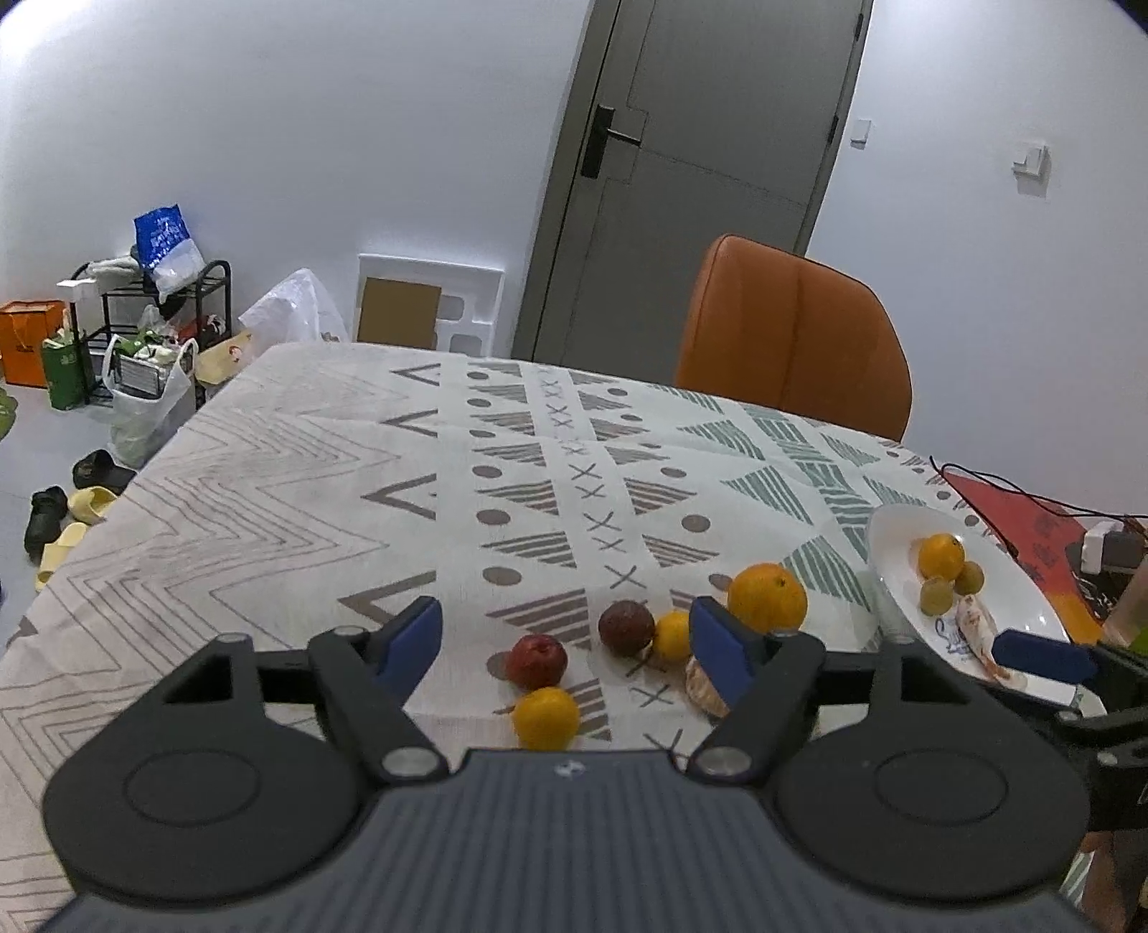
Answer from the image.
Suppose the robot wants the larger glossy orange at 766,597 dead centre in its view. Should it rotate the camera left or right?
right
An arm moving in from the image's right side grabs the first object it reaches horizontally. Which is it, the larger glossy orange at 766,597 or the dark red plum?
the larger glossy orange
